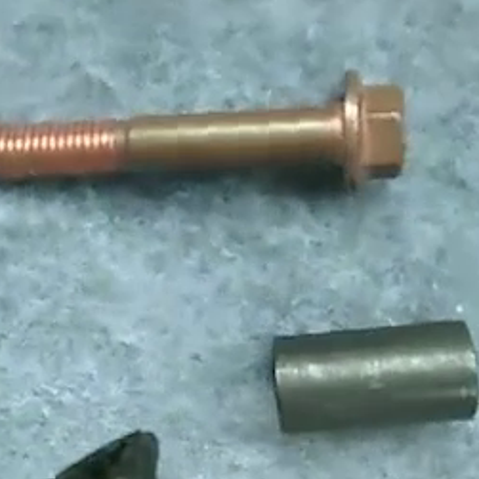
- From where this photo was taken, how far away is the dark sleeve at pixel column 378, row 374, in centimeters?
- 14.4 centimeters.
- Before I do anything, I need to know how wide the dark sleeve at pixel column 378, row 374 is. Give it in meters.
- 0.017 meters.
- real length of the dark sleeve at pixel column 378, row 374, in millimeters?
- 34 millimeters.
